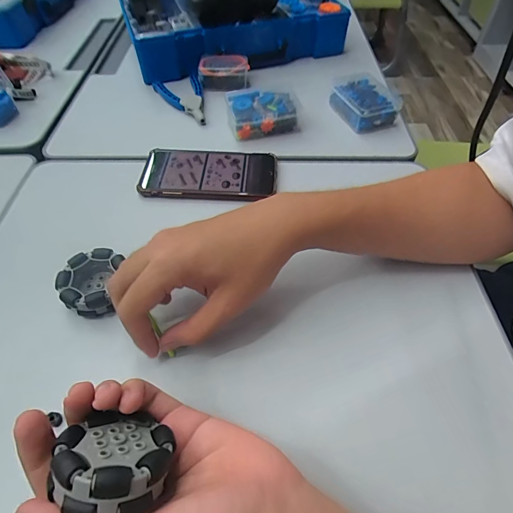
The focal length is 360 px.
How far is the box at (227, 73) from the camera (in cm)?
56.9
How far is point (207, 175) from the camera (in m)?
0.424
